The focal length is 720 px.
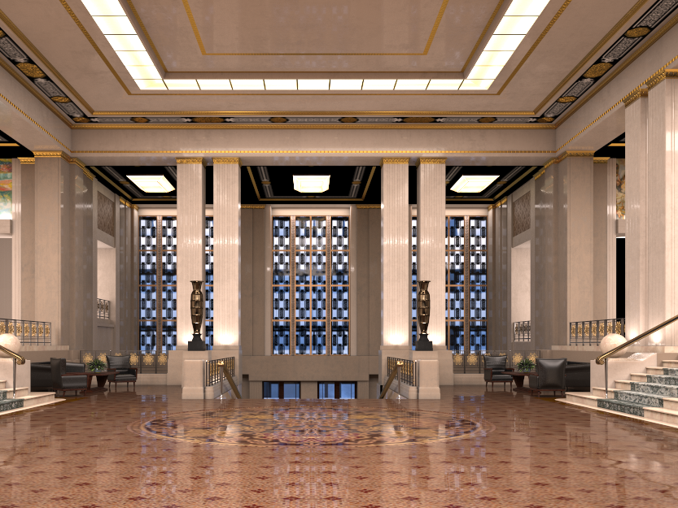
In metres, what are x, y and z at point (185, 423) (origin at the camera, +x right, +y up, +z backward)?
(-2.19, -2.42, -9.96)

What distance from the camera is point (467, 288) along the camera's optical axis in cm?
2768

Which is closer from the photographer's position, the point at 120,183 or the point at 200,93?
the point at 200,93

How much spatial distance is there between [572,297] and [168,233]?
49.8ft

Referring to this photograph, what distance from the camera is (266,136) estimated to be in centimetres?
2040

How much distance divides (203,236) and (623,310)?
1673 centimetres

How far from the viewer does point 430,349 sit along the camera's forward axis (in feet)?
60.8

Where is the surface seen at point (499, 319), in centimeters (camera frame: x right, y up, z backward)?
(586, -243, -2637)

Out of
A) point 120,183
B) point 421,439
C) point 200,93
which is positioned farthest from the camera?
point 120,183

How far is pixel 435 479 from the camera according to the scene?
5.87 metres

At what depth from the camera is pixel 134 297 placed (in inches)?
1046

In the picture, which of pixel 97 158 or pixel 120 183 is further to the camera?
pixel 120 183

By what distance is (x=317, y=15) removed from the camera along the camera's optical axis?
567 inches

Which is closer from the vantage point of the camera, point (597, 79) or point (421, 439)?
point (421, 439)

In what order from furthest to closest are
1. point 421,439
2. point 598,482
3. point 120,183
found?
point 120,183
point 421,439
point 598,482

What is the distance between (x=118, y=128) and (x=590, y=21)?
1234 centimetres

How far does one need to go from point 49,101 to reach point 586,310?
15.0 metres

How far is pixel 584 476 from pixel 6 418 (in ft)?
27.5

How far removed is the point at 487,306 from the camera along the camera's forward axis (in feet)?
90.7

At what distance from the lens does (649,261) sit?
14628 mm

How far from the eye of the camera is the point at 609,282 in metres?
20.5

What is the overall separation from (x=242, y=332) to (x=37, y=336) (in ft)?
31.6

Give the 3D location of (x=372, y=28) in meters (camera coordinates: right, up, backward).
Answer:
(0.65, 4.46, -14.99)
